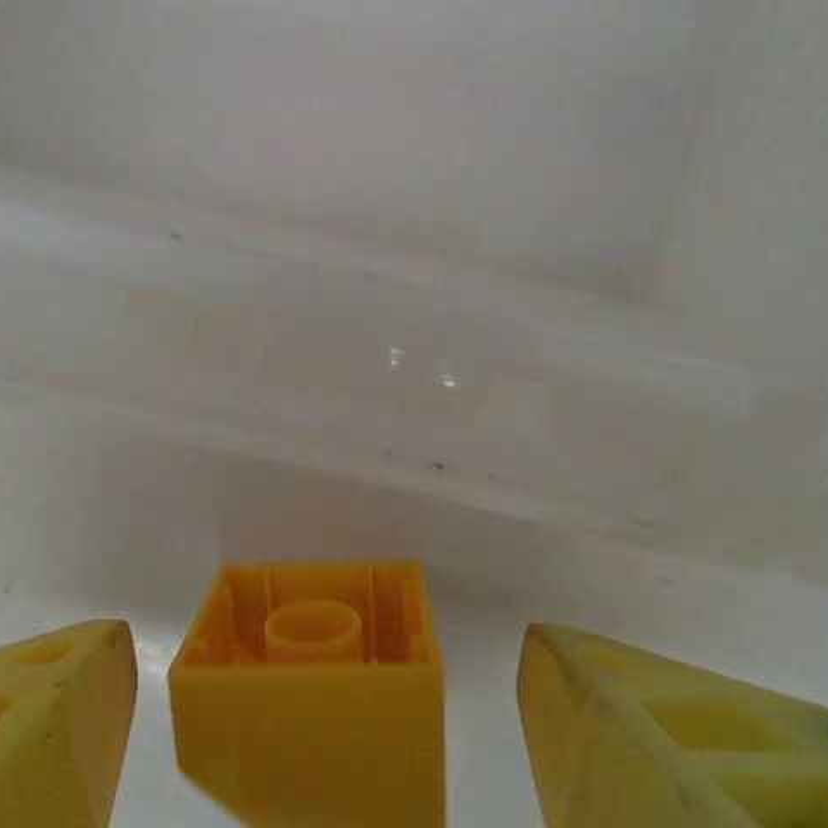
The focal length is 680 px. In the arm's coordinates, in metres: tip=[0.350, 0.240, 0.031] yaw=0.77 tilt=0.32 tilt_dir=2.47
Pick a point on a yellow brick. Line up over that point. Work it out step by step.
Yellow brick: pixel (307, 690)
Spot straight below the gripper: (329, 656)
Offset right in the picture ≈ -0.001 m
Offset up in the picture ≈ 0.004 m
Picture right, in the arm's axes = (cos(yaw), sin(yaw)) = (cos(0.77), sin(0.77)) = (0.718, 0.696)
Picture up, in the arm's axes = (-sin(yaw), cos(yaw)) = (-0.696, 0.718)
Move = offset right × picture right + offset up × picture up = -0.001 × (0.718, 0.696) + 0.004 × (-0.696, 0.718) = (-0.004, 0.002) m
New position = tip + move = (0.350, 0.240) + (-0.004, 0.002) = (0.346, 0.242) m
Distance to move = √((-0.004)² + 0.002²) = 0.004 m
Already lined up (within 0.02 m)? 0.004 < 0.02, so yes
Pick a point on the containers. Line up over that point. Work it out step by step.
Containers: pixel (288, 380)
Spot straight below the gripper: (329, 656)
Offset right in the picture ≈ -0.007 m
Offset up in the picture ≈ 0.036 m
Picture right, in the arm's axes = (cos(yaw), sin(yaw)) = (cos(0.77), sin(0.77)) = (0.718, 0.696)
Picture up, in the arm's axes = (-sin(yaw), cos(yaw)) = (-0.696, 0.718)
Move = offset right × picture right + offset up × picture up = -0.007 × (0.718, 0.696) + 0.036 × (-0.696, 0.718) = (-0.030, 0.021) m
New position = tip + move = (0.350, 0.240) + (-0.030, 0.021) = (0.320, 0.261) m
Distance to move = √((-0.030)² + 0.021²) = 0.037 m
Already lined up (within 0.02 m)? 0.037 ≥ 0.02, so no
